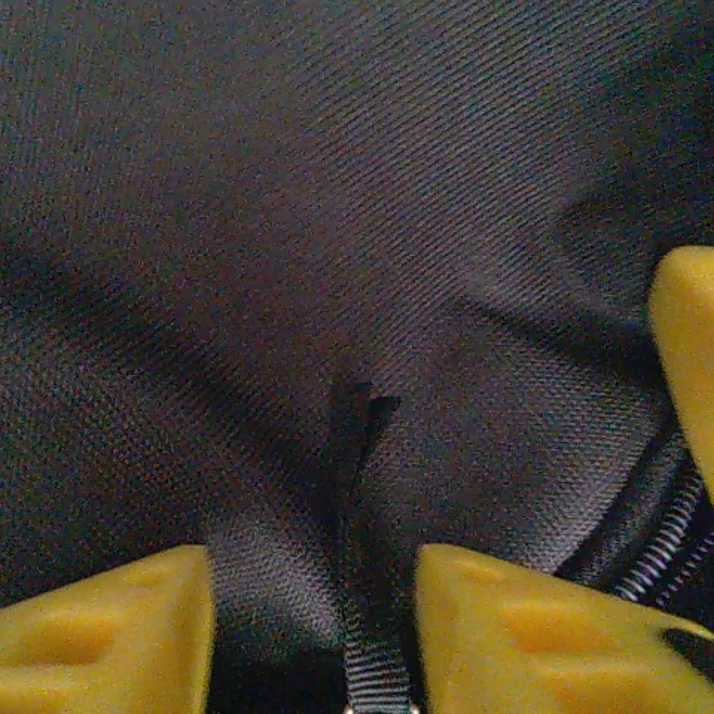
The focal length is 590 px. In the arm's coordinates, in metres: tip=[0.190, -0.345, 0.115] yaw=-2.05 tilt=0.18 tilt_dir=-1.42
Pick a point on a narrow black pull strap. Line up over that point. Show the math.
Narrow black pull strap: pixel (365, 656)
Where the gripper would land: (309, 538)
Offset right in the picture ≈ 0.006 m
Offset up in the picture ≈ -0.012 m
Picture right, in the arm's axes = (cos(yaw), sin(yaw)) = (cos(-2.05), sin(-2.05)) = (-0.461, -0.887)
Picture up, in the arm's axes = (-sin(yaw), cos(yaw)) = (0.887, -0.461)
Move = offset right * picture right + offset up * picture up = 0.006 * (-0.461, -0.887) + (-0.012) * (0.887, -0.461) = (-0.013, 0.000) m
Goal = tip + move = (0.190, -0.345) + (-0.013, 0.000) = (0.177, -0.345) m
Distance to move = sqrt((-0.013)^2 + 0.000^2) = 0.013 m
Lined up already (within 0.02 m)? 0.013 < 0.02, so yes
